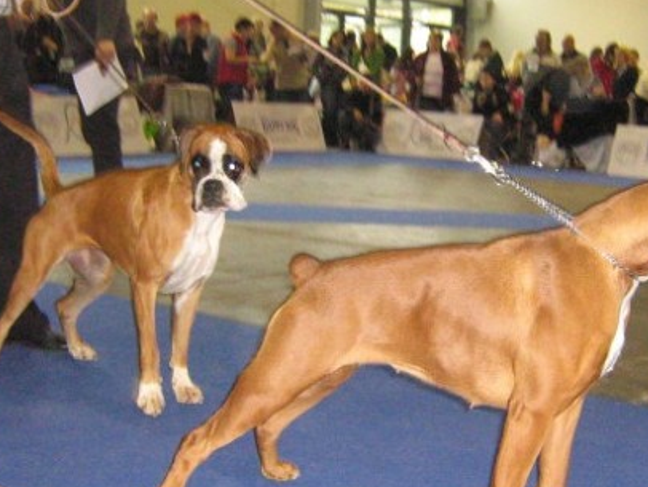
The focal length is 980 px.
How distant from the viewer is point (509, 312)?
266cm

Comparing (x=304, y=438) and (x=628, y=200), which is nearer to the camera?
(x=628, y=200)

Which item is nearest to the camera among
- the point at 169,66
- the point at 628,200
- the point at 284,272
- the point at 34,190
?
the point at 628,200

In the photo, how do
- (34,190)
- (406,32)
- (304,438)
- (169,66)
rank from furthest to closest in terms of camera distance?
(406,32)
(169,66)
(34,190)
(304,438)

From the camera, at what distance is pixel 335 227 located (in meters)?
9.00

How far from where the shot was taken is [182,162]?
402cm

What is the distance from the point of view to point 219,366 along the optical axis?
4750mm

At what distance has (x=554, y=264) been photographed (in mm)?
2655

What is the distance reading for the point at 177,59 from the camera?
16.6 metres

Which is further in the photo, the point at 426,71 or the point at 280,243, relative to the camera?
the point at 426,71

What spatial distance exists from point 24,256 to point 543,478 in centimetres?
251

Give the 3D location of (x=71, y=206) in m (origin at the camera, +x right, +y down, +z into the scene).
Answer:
(-1.10, -0.16, 4.34)

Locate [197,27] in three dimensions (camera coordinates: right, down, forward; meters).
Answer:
(-2.11, -3.60, 16.64)

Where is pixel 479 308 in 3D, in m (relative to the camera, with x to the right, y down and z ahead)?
(0.43, 0.18, 2.70)

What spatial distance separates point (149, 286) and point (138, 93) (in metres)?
1.58

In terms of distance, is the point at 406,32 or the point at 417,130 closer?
the point at 417,130

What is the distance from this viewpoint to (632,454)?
11.9ft

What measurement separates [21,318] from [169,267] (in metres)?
1.21

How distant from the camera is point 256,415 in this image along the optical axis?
2.80 m

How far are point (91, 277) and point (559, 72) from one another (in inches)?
538

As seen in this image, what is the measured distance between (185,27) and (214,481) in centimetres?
1399

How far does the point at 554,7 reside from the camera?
28.9m

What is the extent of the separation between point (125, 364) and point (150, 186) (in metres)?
1.01
